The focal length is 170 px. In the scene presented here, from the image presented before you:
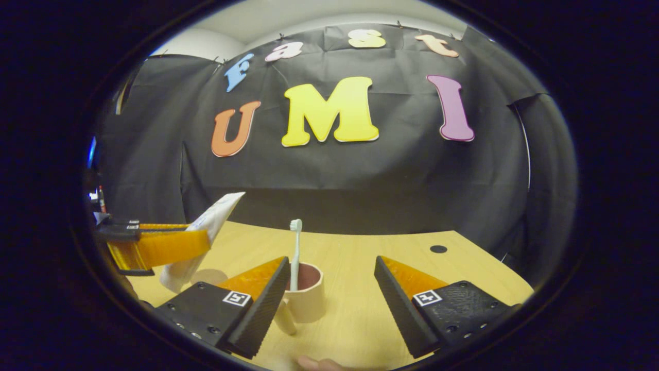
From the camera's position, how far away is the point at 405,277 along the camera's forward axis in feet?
0.316

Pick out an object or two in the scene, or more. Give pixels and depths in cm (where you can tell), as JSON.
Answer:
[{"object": "toothbrush", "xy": [294, 269]}, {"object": "beige cup", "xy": [309, 299], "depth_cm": 15.4}, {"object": "wooden desk", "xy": [361, 319]}, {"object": "toothpaste", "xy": [216, 216]}]

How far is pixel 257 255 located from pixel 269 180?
320 mm

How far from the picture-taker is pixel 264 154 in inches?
23.13

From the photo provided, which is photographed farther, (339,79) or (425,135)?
(339,79)

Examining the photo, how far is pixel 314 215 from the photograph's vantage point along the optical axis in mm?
563

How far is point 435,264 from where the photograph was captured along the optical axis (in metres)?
0.292

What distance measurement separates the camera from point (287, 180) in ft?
1.866

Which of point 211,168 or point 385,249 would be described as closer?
point 385,249

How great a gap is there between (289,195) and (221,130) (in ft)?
1.805

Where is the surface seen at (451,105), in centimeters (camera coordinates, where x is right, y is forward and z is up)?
(41.8, 38.1, 33.3)

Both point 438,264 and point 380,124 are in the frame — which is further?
point 380,124

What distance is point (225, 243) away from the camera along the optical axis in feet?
1.348

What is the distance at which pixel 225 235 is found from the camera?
46.7 cm

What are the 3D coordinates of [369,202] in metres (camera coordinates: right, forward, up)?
(0.123, 0.520, -0.046)

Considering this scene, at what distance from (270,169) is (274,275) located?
0.537 m

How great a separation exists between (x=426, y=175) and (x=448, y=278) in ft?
1.165

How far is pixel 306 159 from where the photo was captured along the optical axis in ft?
1.834
